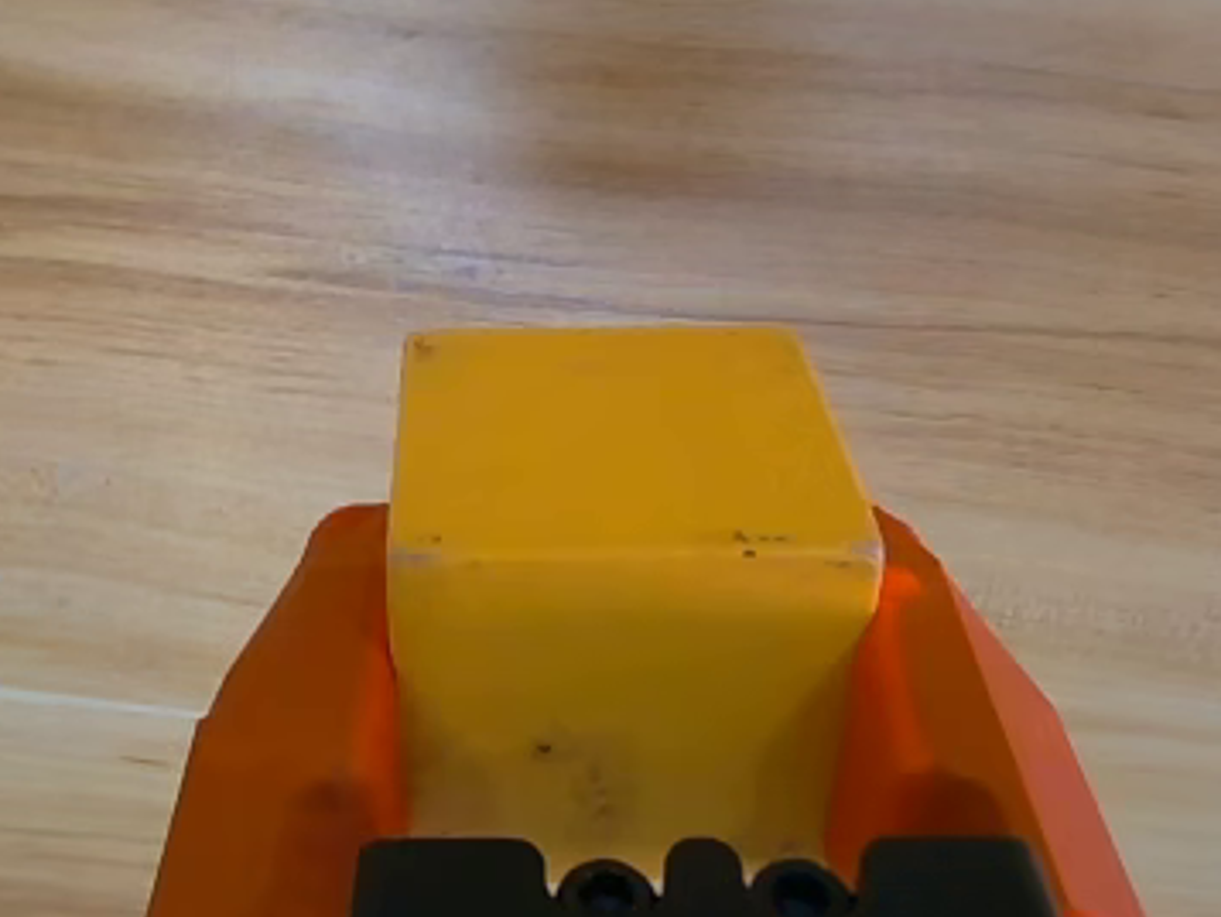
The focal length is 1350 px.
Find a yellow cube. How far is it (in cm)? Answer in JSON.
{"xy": [637, 556], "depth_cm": 11.6}
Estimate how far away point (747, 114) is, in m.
0.208
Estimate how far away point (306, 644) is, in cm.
11.8
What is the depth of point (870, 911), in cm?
7.8
